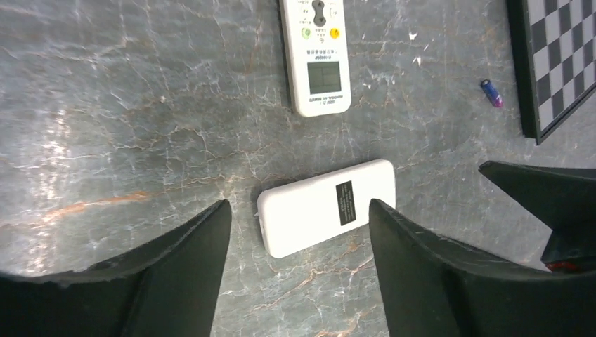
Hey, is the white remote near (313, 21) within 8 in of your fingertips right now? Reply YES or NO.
YES
